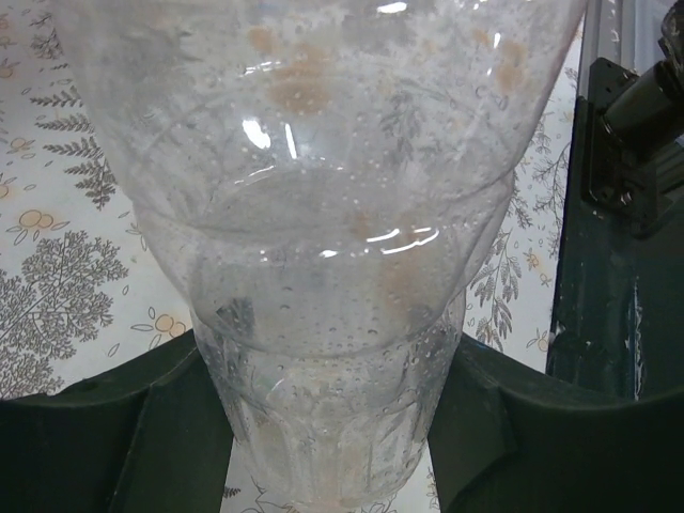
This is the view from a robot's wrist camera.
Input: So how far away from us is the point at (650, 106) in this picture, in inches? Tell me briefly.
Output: The depth of the point at (650, 106) is 13.8 inches.
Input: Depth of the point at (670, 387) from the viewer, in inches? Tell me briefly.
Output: The point at (670, 387) sits 11.6 inches from the camera.
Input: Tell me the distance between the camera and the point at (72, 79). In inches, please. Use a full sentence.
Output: The distance from the camera to the point at (72, 79) is 10.7 inches.
